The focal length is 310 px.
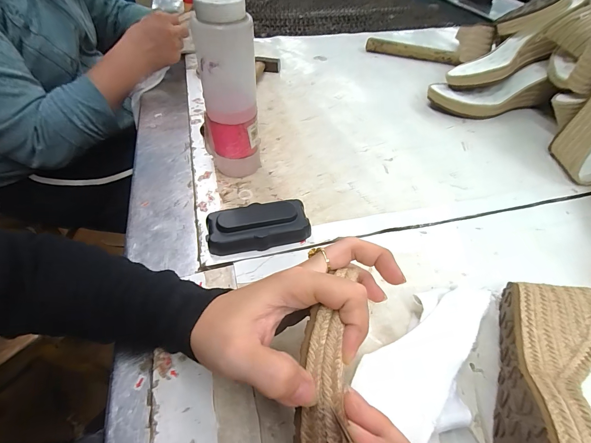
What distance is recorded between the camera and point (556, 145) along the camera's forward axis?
43.7 centimetres

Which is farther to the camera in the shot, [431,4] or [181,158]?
[431,4]

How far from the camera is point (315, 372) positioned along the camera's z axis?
17.1 cm

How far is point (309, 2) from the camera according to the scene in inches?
45.15

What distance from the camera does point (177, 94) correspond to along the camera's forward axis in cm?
62.3

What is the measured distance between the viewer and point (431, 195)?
392 mm

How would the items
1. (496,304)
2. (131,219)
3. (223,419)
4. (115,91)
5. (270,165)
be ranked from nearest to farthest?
(223,419)
(496,304)
(131,219)
(270,165)
(115,91)

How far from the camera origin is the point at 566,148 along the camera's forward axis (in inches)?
16.45

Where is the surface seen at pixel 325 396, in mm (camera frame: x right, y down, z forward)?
(16, 93, 165)

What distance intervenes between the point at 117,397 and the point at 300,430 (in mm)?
161

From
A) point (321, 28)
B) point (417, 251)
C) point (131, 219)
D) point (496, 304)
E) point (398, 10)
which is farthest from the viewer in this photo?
point (398, 10)

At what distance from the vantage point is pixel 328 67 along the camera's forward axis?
2.139 ft

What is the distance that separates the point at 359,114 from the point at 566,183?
304 mm

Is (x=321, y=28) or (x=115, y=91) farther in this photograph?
(x=321, y=28)

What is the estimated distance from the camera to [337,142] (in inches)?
17.80

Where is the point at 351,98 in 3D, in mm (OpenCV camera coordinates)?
(100, -221, 557)

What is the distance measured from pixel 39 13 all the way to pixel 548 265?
32.69 inches

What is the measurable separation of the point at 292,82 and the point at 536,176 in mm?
430

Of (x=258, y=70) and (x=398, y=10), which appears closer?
(x=258, y=70)

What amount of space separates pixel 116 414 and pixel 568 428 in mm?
287

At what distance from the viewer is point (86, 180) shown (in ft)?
1.949

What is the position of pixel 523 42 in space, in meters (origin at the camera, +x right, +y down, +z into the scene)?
(0.367, -0.288, 0.499)

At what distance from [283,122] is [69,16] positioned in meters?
0.444
